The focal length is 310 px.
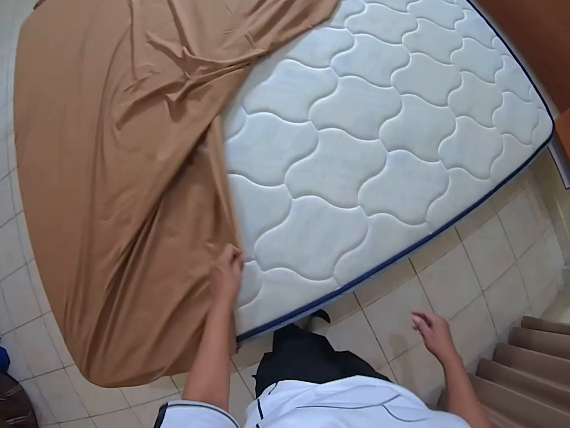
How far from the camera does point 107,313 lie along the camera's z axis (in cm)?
70.2

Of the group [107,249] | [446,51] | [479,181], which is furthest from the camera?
[446,51]

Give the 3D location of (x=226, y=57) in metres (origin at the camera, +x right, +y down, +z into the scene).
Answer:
(-0.169, -0.458, 0.807)

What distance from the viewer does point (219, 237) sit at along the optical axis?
29.37 inches

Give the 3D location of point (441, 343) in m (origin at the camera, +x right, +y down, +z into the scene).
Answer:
(0.294, 0.242, 0.483)

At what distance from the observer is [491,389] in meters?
0.926

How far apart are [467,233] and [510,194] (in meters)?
0.397

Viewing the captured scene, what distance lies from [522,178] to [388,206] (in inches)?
49.35

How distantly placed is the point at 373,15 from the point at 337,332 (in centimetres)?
125.9

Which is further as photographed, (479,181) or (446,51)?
(446,51)

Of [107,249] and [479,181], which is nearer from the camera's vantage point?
[107,249]

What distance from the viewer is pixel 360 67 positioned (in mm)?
865

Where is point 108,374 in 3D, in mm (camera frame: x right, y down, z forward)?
(-488, 459, 673)

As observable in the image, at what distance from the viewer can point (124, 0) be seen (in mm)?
857

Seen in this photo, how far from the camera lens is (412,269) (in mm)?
1277

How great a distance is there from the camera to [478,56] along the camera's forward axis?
2.981 feet

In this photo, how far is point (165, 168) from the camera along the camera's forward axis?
2.441ft

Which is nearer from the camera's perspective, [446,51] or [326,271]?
[326,271]

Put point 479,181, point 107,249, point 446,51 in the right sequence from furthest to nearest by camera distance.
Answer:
point 446,51
point 479,181
point 107,249

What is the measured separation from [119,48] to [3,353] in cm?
182.0

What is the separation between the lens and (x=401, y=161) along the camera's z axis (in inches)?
32.47

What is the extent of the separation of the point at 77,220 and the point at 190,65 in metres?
0.565

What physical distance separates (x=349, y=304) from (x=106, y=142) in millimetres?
1101
